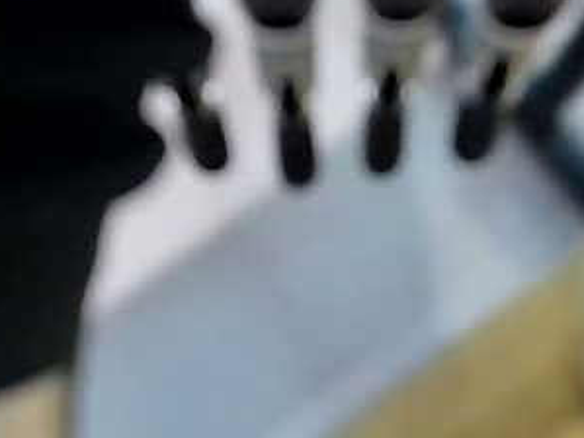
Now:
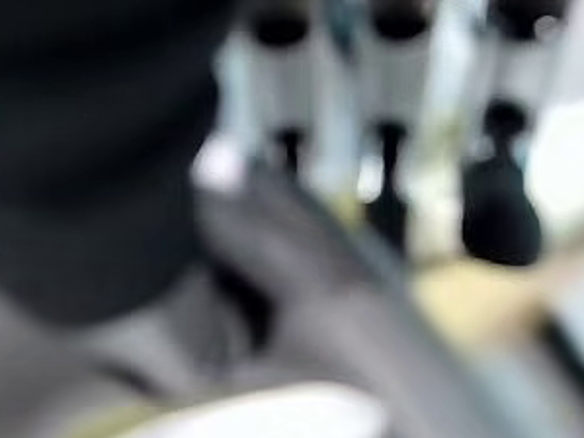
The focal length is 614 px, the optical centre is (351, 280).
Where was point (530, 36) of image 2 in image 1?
on the gripper
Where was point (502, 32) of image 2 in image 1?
on the gripper
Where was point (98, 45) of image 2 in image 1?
on the gripper
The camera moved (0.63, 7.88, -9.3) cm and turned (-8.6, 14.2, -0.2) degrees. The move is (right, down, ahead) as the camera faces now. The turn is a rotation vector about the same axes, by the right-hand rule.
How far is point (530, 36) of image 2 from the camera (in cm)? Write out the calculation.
Same point in image 1: it moves with the camera, so can't triangulate
Estimated depth ≈ 10.4 cm
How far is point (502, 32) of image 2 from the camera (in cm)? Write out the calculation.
Same point in image 1: it moves with the camera, so can't triangulate
Estimated depth ≈ 10.3 cm
